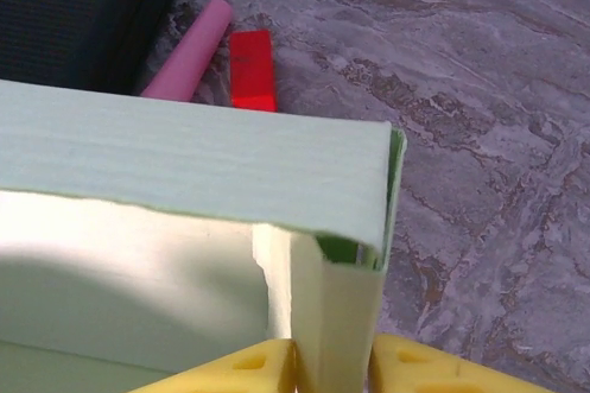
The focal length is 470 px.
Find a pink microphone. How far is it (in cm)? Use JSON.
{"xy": [176, 82], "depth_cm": 32.3}
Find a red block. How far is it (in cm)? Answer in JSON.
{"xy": [252, 81], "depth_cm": 32.4}
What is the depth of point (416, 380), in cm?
7.2
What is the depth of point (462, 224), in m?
0.315
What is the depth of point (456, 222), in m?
0.316
